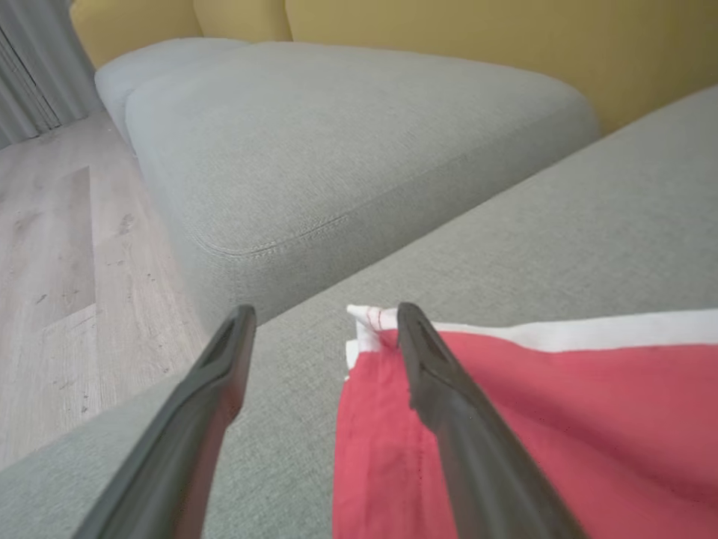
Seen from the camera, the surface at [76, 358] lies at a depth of 714 mm.
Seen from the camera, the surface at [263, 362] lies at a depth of 186 mm.
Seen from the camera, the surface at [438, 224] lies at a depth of 399 mm.
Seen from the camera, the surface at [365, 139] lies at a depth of 418 mm.
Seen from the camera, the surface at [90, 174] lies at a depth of 1567 mm.
